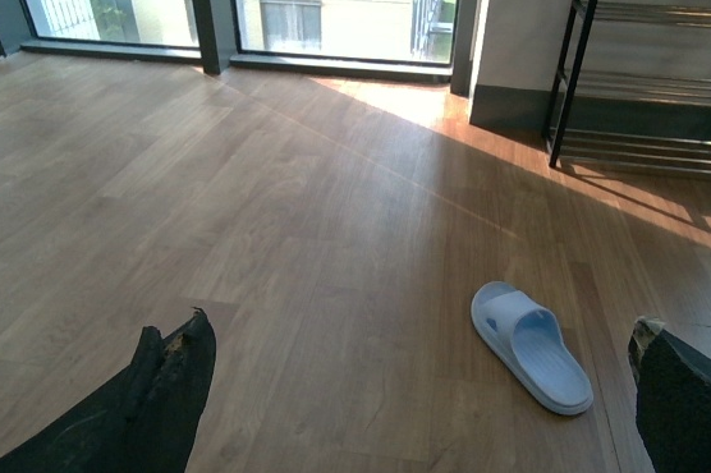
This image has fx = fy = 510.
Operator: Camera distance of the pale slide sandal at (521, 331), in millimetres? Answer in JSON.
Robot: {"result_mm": 738}
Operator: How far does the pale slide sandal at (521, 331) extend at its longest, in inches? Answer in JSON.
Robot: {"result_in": 8.9}
